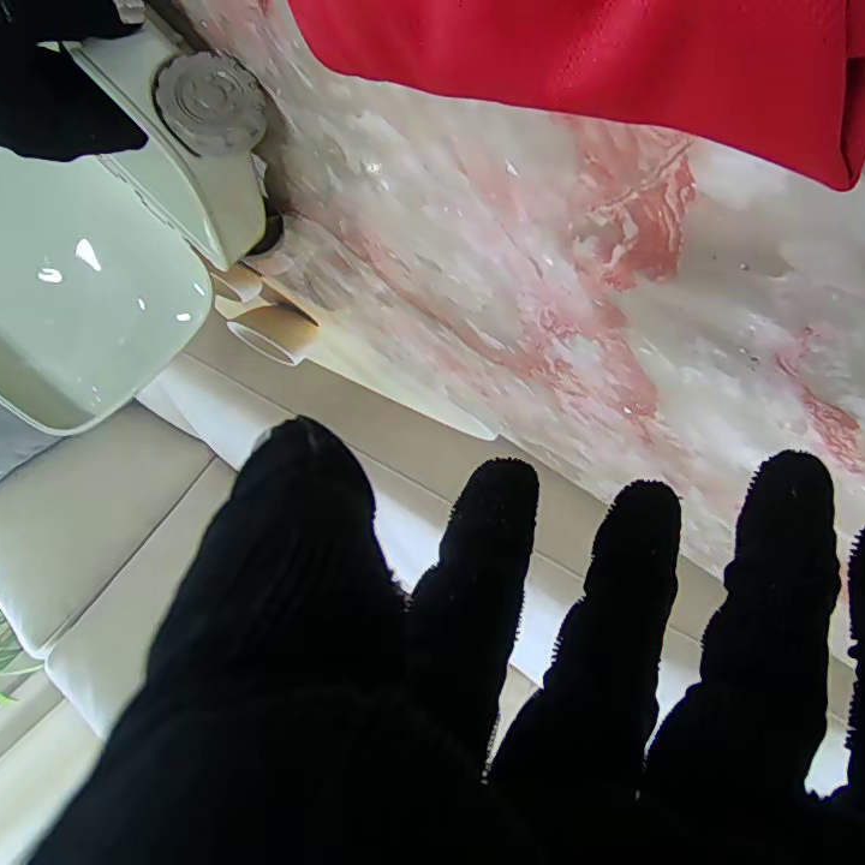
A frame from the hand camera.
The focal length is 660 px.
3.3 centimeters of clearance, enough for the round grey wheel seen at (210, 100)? No
